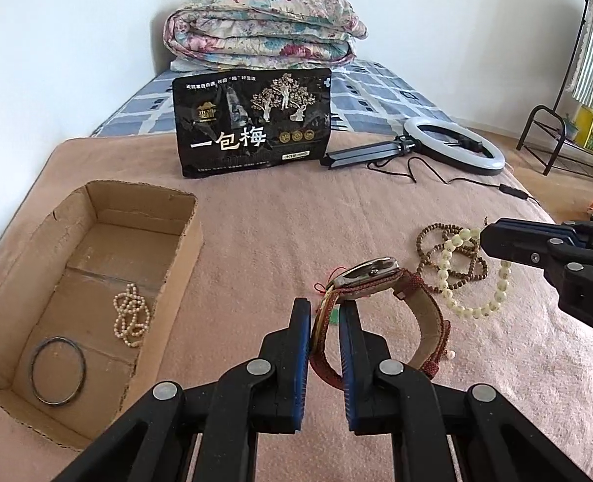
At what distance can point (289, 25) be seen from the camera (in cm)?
88.2

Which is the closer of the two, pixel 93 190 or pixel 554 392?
pixel 554 392

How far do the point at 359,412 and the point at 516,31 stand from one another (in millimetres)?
2236

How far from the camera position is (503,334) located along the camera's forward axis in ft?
0.868

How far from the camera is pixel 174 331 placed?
253mm

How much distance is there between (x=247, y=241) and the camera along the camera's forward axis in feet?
1.127

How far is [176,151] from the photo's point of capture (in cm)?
47.2

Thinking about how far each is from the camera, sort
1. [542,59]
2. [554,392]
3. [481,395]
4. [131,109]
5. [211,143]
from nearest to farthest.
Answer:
[481,395], [554,392], [211,143], [131,109], [542,59]

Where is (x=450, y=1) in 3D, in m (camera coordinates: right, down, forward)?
(0.826, -1.336, 1.129)

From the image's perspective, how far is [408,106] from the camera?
0.847 m

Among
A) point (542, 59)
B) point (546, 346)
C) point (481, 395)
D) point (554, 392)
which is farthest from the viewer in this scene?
point (542, 59)

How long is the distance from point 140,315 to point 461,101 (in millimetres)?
2033

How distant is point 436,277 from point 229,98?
1.163ft

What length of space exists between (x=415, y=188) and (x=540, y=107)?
1.749 metres

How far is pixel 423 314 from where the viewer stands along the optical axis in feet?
0.409

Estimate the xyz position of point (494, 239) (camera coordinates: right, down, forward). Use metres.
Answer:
(0.106, 0.000, 0.139)

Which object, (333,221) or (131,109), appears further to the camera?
(131,109)

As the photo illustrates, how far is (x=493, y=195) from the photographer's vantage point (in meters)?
0.470

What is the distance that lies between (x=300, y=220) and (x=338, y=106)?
0.511 m

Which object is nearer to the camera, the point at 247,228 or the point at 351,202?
the point at 247,228

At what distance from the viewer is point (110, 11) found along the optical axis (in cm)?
49.8

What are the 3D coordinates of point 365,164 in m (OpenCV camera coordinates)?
(0.116, -0.129, 0.494)

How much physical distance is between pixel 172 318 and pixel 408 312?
226 millimetres
